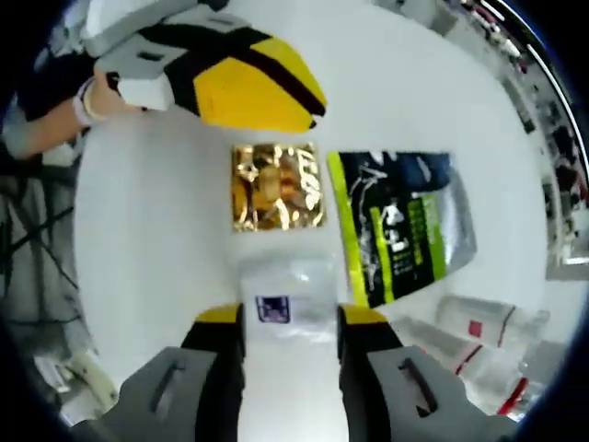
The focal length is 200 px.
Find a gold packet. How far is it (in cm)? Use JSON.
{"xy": [274, 177], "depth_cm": 13.5}
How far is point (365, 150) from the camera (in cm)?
14.5
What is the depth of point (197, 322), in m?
0.081
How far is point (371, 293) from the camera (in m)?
0.128
